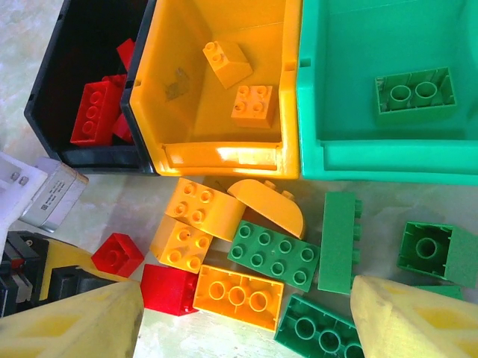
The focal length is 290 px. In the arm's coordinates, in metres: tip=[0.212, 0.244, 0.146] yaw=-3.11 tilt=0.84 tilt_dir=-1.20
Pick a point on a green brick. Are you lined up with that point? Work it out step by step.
Green brick: pixel (282, 257)
Where the gripper would land if lowered vertically: (306, 286)
Offset right in the picture: about -0.014 m
Offset up in the picture: about 0.019 m
Picture right, in the arm's axes = (cos(yaw), sin(yaw)) = (cos(-3.11), sin(-3.11)) = (-1.000, -0.032)
Picture up, in the arm's axes = (-sin(yaw), cos(yaw)) = (0.032, -1.000)
Move = offset right * picture right + offset up * picture up = -0.014 * (-1.000, -0.032) + 0.019 * (0.032, -1.000) = (0.015, -0.019) m
Goal = tip + move = (0.212, 0.244) + (0.015, -0.019) = (0.227, 0.225) m
Length of the move = sqrt(0.015^2 + (-0.019)^2) = 0.024 m
Lined up (within 0.02 m)? 0.024 >= 0.02, so no
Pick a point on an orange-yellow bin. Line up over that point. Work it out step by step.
Orange-yellow bin: pixel (181, 104)
Where the gripper would land if lowered vertically: (306, 286)
Offset right in the picture: about -0.092 m
Offset up in the picture: about 0.154 m
Picture right, in the arm's axes = (cos(yaw), sin(yaw)) = (cos(-3.11), sin(-3.11)) = (-1.000, -0.032)
Picture up, in the arm's axes = (-sin(yaw), cos(yaw)) = (0.032, -1.000)
Move = offset right * picture right + offset up * picture up = -0.092 * (-1.000, -0.032) + 0.154 * (0.032, -1.000) = (0.097, -0.151) m
Goal = tip + move = (0.212, 0.244) + (0.097, -0.151) = (0.309, 0.093) m
Length of the move = sqrt(0.097^2 + (-0.151)^2) = 0.179 m
Lined up before moving (within 0.02 m)? 0.179 >= 0.02, so no
